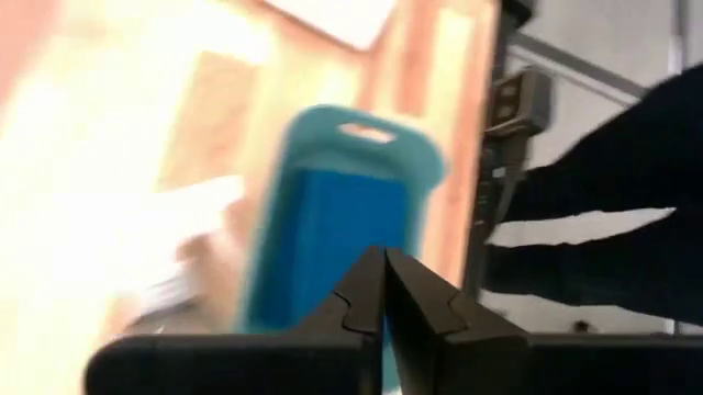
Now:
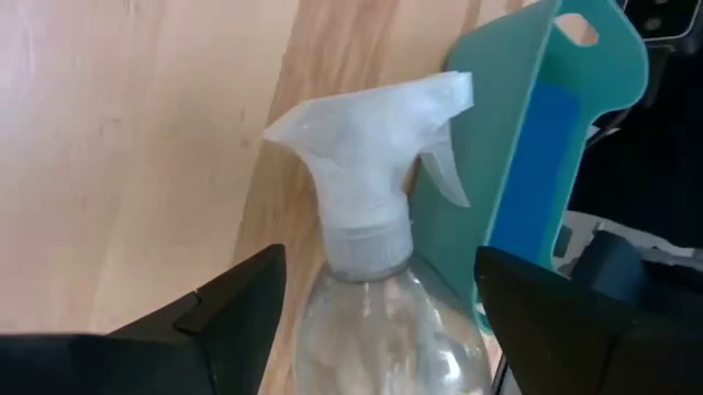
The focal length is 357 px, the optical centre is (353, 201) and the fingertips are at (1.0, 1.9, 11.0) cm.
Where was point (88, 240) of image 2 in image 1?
out of view
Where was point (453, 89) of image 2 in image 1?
[217, 189]
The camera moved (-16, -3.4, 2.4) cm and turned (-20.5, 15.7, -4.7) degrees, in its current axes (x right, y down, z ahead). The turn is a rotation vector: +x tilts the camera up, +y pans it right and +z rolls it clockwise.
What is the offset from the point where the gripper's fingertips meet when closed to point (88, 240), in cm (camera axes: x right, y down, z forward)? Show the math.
In image 1: out of view, so can't triangulate
Depth ≈ 11.9 cm
Right of the camera ≈ -9.0 cm
Down from the camera ≈ 1.3 cm
From the fingertips = (right, down, depth) − fingertips = (-9.0, 1.3, 11.9) − (1.0, 1.9, 11.0) = (-10.0, -0.6, 0.9) cm
Between the fingers? no
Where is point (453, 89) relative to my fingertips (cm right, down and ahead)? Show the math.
In image 1: (217, 189)
Lens distortion: small
Without the rotation = (217, 189) rotated by (20.5, -15.7, 4.7) degrees = (74, 19)
Shift in x = 74 − 453 = -379 px
Pixels from centre = 74 − 353 = -279 px
Depth = (focal length × move right − pixels from centre × move ahead) ÷ shift = (357 × (-16) − (-279) × 2.4) ÷ (-379) = (-5712 − (-669.6)) ÷ (-379) = -5042.4 ÷ (-379) = 13.3 cm
Right of the camera = (x − centre x) × depth ÷ focal length = (453 − 353) × 13.3 ÷ 357 = 3.7 cm
Down from the camera = (y − centre y) × depth ÷ focal length = (89 − 201) × 13.3 ÷ 357 = -4.2 cm
From the fingertips = (right, down, depth) − fingertips = (3.7, -4.2, 13.3) − (1.0, 1.9, 11.0) = (2.7, -6.1, 2.3) cm
Between the fingers? no
